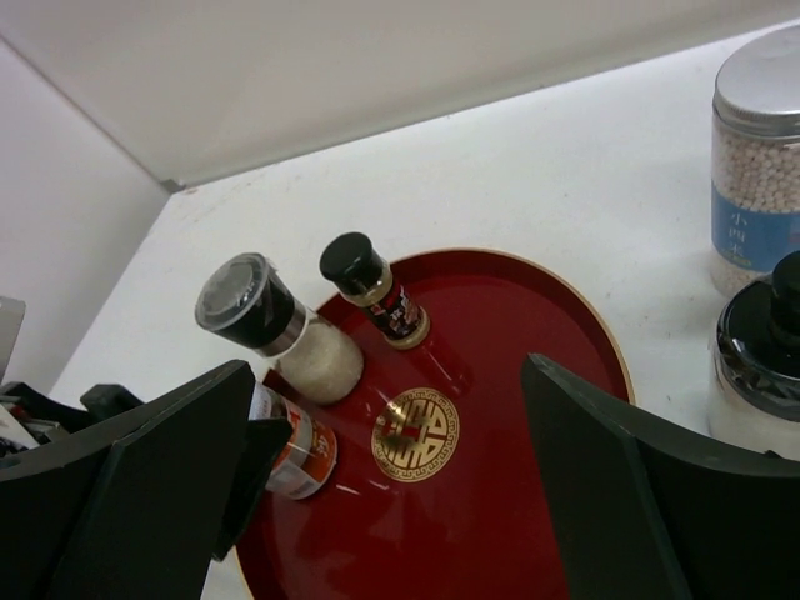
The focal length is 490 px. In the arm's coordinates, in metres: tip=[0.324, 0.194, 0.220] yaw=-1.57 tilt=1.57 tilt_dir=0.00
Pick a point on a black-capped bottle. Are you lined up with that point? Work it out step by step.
Black-capped bottle: pixel (351, 263)
Going straight down, the gripper lands at: (551, 531)
Error right in the picture ≈ -0.074 m
Error up in the picture ≈ 0.152 m
Picture right, in the arm's axes = (cos(yaw), sin(yaw)) = (cos(-1.57), sin(-1.57)) = (0.001, -1.000)
Picture up, in the arm's axes = (-sin(yaw), cos(yaw)) = (1.000, 0.001)
Move = error right · picture right + error up · picture up = -0.074 · (0.001, -1.000) + 0.152 · (1.000, 0.001) = (0.152, 0.074) m
Goal = tip + move = (0.324, 0.194) + (0.152, 0.074) = (0.476, 0.268) m
Length of the move = √(0.152² + 0.074²) = 0.169 m
Lined up (within 0.02 m)? 0.169 ≥ 0.02, so no
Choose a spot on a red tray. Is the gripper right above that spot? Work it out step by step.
Red tray: pixel (443, 521)
Going straight down, the gripper lands at: (551, 531)
Error right in the picture ≈ -0.067 m
Error up in the picture ≈ 0.015 m
Picture right, in the arm's axes = (cos(yaw), sin(yaw)) = (cos(-1.57), sin(-1.57)) = (0.001, -1.000)
Picture up, in the arm's axes = (-sin(yaw), cos(yaw)) = (1.000, 0.001)
Move = error right · picture right + error up · picture up = -0.067 · (0.001, -1.000) + 0.015 · (1.000, 0.001) = (0.015, 0.067) m
Goal = tip + move = (0.324, 0.194) + (0.015, 0.067) = (0.339, 0.261) m
Length of the move = √(0.015² + 0.067²) = 0.069 m
Lined up (within 0.02 m)? 0.069 ≥ 0.02, so no
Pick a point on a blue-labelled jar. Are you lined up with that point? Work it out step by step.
Blue-labelled jar: pixel (756, 96)
Going straight down, the gripper lands at: (551, 531)
Error right in the picture ≈ 0.149 m
Error up in the picture ≈ 0.115 m
Picture right, in the arm's axes = (cos(yaw), sin(yaw)) = (cos(-1.57), sin(-1.57)) = (0.001, -1.000)
Picture up, in the arm's axes = (-sin(yaw), cos(yaw)) = (1.000, 0.001)
Move = error right · picture right + error up · picture up = 0.149 · (0.001, -1.000) + 0.115 · (1.000, 0.001) = (0.115, -0.149) m
Goal = tip + move = (0.324, 0.194) + (0.115, -0.149) = (0.439, 0.045) m
Length of the move = √(0.115² + (-0.149)²) = 0.188 m
Lined up (within 0.02 m)? 0.188 ≥ 0.02, so no
